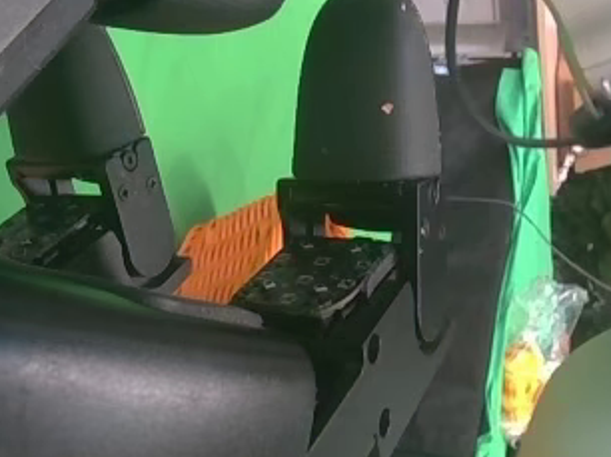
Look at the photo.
Query: Compare the depth of the surface at column 476, row 348 and the surface at column 214, row 36. Which is farther? Tell me briefly.
Result: Farther: the surface at column 476, row 348
Query: Work out how far the surface at column 576, row 72 is from the camera's viewpoint. Answer in millimeters. Tell me briefly.
Result: 279 mm from the camera.
Query: Checking: how far is the surface at column 524, row 310 from my camera right now? Answer in millimeters. Tell me briefly.
Result: Roughly 1155 mm from the viewpoint.
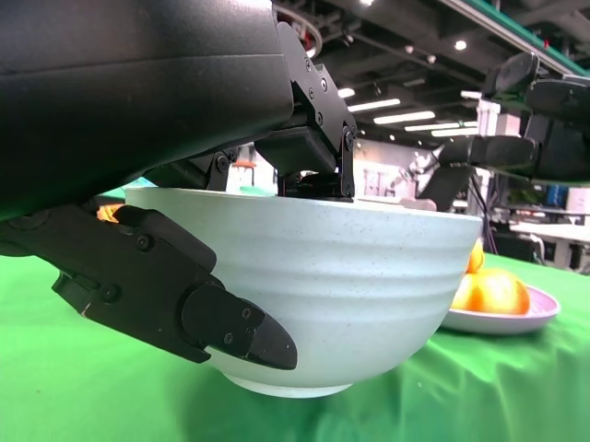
Query: Compare the depth of the plate near column 515, row 318 and the bowl near column 370, row 268. Which is farther? Tell me briefly.
Result: Farther: the plate
Query: Work out how far the surface at column 362, row 93 is from the camera's viewpoint. Answer in millimeters. Tell me briefly.
Result: 6012 mm from the camera.
Query: Checking: how far is the bread near column 492, row 291 from my camera right now? Answer in millimeters. Tell me briefly.
Result: Roughly 365 mm from the viewpoint.
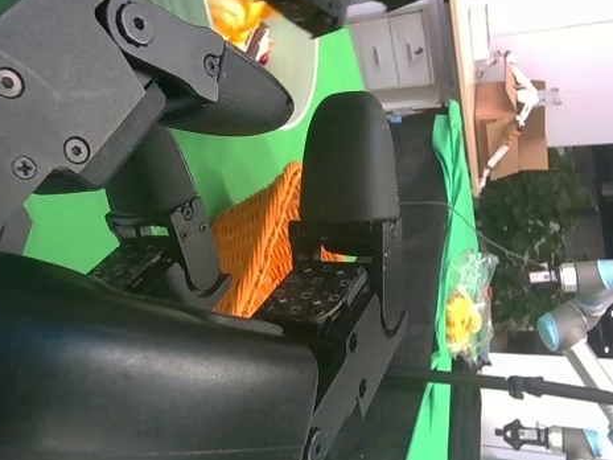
Query: Compare the depth of the surface at column 575, row 339 and the bowl near column 297, row 65. Which is farther? Tell me briefly.
Result: Farther: the surface at column 575, row 339
Query: Work out how far the surface at column 546, row 331 is from the camera's viewpoint. Answer in millimeters. Tell me briefly.
Result: 1589 mm from the camera.
Query: Checking: how far is the surface at column 374, row 414 from my camera right now? Answer in millimeters. Tell me briefly.
Result: Roughly 962 mm from the viewpoint.
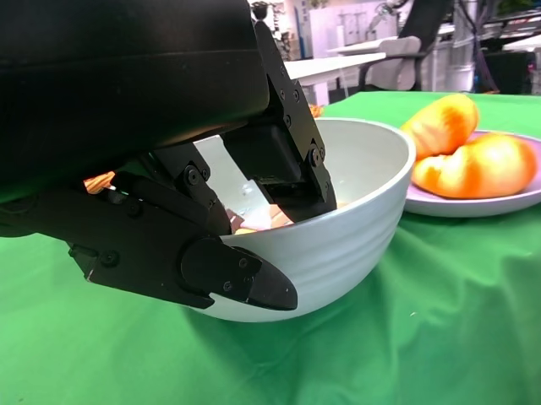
Query: Compare the depth of the surface at column 61, row 221 and the surface at column 287, row 155. Which is farther? Tell me briefly.
Result: Farther: the surface at column 287, row 155
Query: Work out how far the surface at column 441, row 318 is from the camera's viewpoint. Answer in millimeters. Tell me briefly.
Result: 202 mm from the camera.
Query: Checking: how far is the bowl near column 355, row 212 from my camera right now? Answer in millimeters. Tell me briefly.
Result: Roughly 154 mm from the viewpoint.
